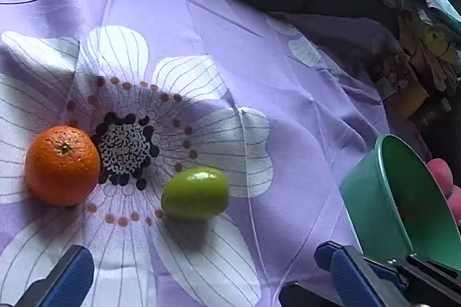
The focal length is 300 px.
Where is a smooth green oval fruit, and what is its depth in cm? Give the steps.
Position in the image: (194, 195)
Edge pixels: (162, 193), (228, 193)
Apparent span = 228 − 162 = 66 px
True span ≈ 4.0 cm
Depth = focal length × true span / apparent span = 300 × 4.0 / 66 = 18.2 cm
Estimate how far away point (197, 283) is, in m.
0.171
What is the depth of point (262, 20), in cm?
45.8
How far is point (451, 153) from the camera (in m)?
0.656
